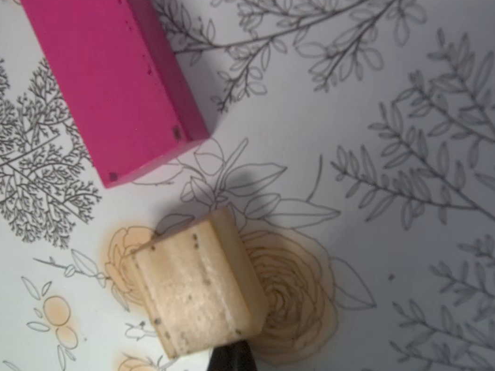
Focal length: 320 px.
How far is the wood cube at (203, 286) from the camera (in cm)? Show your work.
Physical span ~ 3.1 cm
Endpoints: (147, 311), (252, 265)
Span in the image = sqrt((252 - 147)**2 + (311 - 265)**2) = 115 px
Distance from the camera = focal length * physical span / span in the image = 320 * 3.1 / 115 = 8.6 cm
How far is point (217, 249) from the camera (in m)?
0.08
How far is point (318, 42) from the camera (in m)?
0.08
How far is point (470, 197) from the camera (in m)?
0.07
